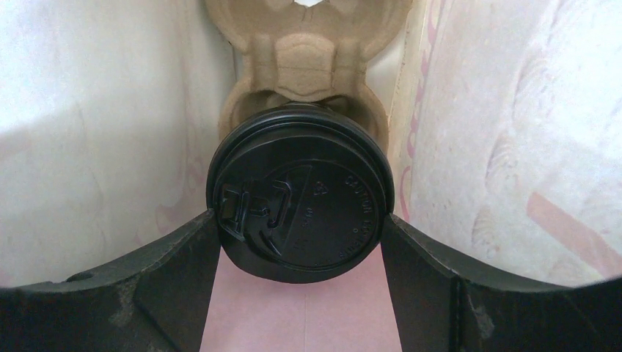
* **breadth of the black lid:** 3 in
